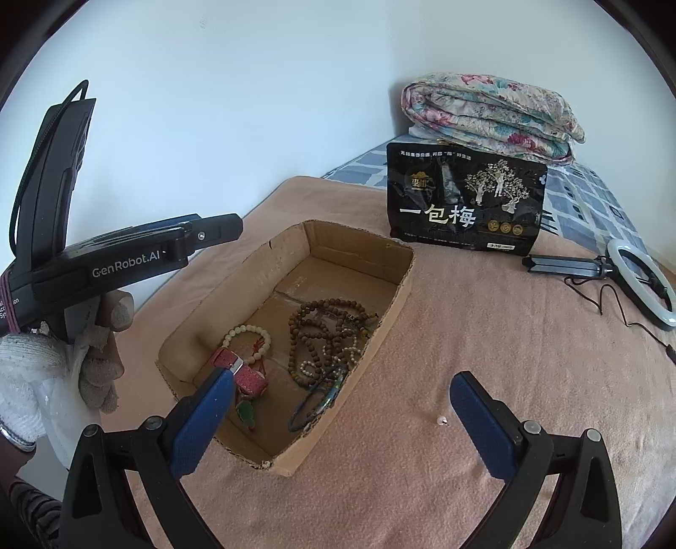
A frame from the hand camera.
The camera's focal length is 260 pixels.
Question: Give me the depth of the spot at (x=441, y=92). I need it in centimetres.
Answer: approx. 69.8 cm

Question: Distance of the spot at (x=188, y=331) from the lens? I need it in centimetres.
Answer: approx. 24.2 cm

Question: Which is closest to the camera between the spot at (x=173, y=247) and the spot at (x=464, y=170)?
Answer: the spot at (x=173, y=247)

